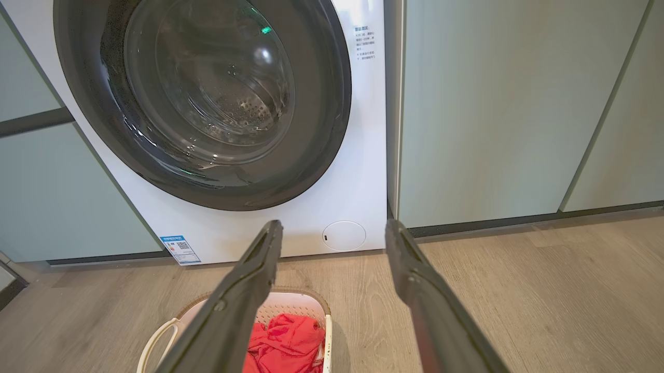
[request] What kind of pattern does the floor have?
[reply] The floor has a light brown wood-grain pattern.
[request] Point x=206, y=58 is how far from the camera? Measure in centimetres. Just the number.
[reply] 44.0
[request] Give me the depth of the basket near x=295, y=302. Measure in centimetres. Just the number.
[reply] 48.4
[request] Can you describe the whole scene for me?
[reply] A white front-loading washing machine with a dark round door sits between pale green cabinets. On the wood-look floor in front of it is a light-coloured basket holding red fabric, and two dark gripper fingers reach in from the bottom of the view.
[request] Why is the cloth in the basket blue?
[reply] The cloth in the basket is actually red, not blue.
